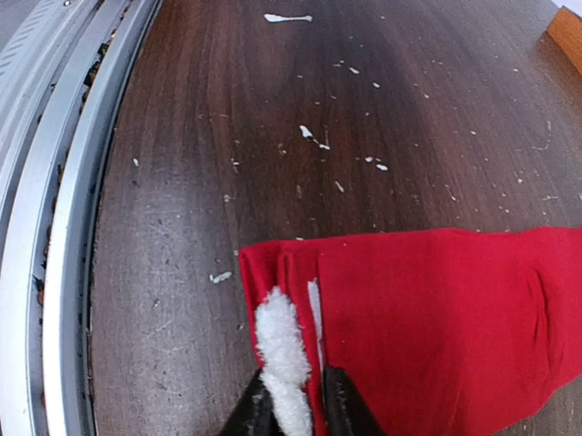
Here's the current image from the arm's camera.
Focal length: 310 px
How much distance separates the camera from the surface at (241, 373)? 9.5 cm
Roughly how far is the surface at (185, 190) from the surface at (241, 373) in the actual scene? 7.4 cm
Find the real distance, not the image one, between the surface at (204, 104) and the surface at (506, 347). 17.3 cm
If you measured straight from the surface at (316, 153) to the surface at (266, 173) with a ruler, what would you get? 2.5 cm
Tell me the distance between the camera and the surface at (185, 190). 12.0 cm
depth of the surface at (266, 173) 12.7 cm
